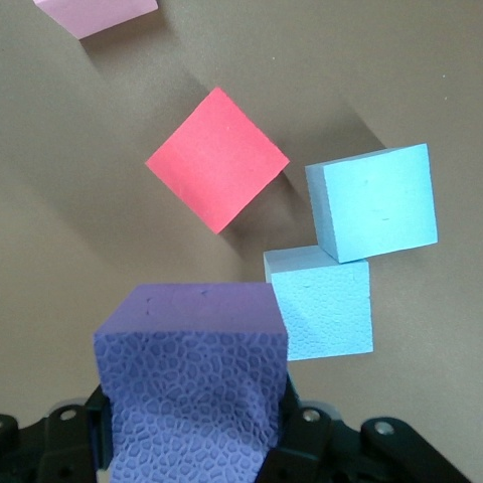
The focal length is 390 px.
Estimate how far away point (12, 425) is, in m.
0.11
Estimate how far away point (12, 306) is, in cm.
31.0
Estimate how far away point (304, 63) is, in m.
0.27
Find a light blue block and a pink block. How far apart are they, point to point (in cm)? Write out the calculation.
Light blue block: pixel (372, 200), depth ≈ 22.9 cm
Pink block: pixel (217, 160), depth ≈ 22.8 cm
Difference across the image ≈ 9.4 cm
Depth difference = 22.9 - 22.8 = 0.1 cm
Total distance = sqrt(difference across the image^2 + depth difference^2) = sqrt(9.4^2 + 0.1^2) = 9.4 cm
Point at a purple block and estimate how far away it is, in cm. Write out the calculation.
Location: (191, 354)
Opposite edges: (101, 382), (285, 382)
Size in pixels = 285 - 101 = 184 px
True size ≈ 6.0 cm
Depth = focal length * true size / size in pixels = 390 * 6.0 / 184 = 12.7 cm
